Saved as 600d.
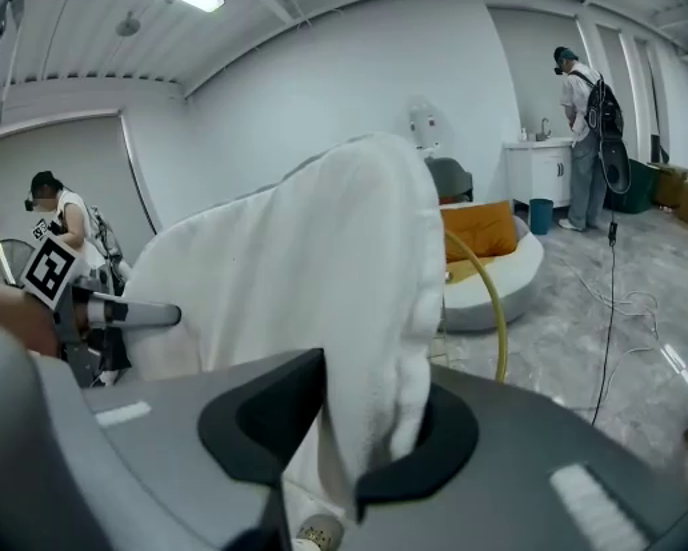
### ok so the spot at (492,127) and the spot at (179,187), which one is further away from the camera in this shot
The spot at (179,187)

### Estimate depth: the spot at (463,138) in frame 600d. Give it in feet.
5.3 feet

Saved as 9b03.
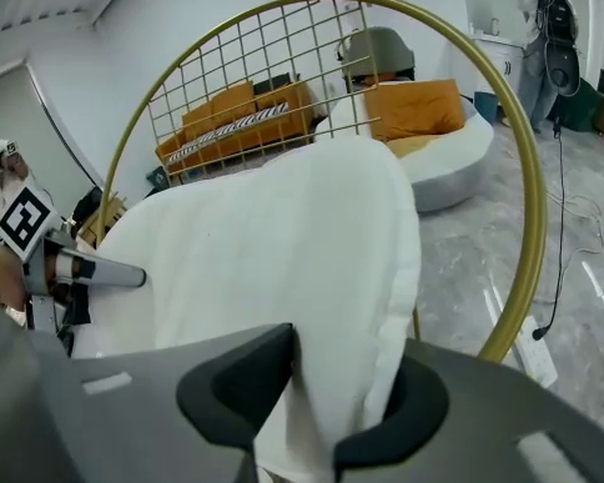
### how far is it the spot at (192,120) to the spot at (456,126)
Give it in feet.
8.3 feet

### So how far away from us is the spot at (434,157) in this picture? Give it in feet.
2.1 feet

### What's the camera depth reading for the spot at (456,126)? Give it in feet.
2.1 feet

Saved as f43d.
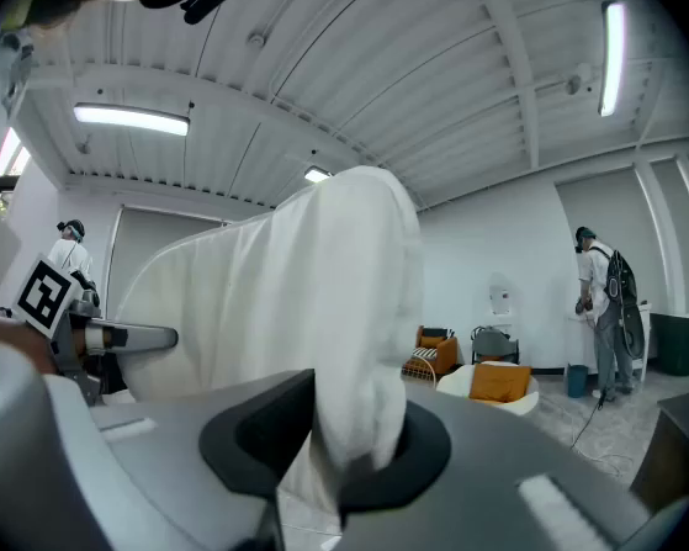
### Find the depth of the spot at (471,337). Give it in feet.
6.1 feet

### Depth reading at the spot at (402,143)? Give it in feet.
6.2 feet

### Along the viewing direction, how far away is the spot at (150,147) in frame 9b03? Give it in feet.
7.0 feet

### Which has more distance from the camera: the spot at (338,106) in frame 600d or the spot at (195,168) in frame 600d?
The spot at (195,168) in frame 600d

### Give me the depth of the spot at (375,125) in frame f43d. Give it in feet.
5.4 feet

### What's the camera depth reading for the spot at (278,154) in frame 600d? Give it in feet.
7.1 feet

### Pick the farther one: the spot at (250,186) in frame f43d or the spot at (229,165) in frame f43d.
The spot at (250,186) in frame f43d

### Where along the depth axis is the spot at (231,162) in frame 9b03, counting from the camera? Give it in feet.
6.2 feet

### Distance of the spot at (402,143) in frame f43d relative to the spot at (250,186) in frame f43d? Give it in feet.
7.2 feet

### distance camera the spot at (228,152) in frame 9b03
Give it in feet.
5.5 feet

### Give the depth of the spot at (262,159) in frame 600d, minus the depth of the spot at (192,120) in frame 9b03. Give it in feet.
1.3 feet

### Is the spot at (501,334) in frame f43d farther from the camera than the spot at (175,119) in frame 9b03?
No

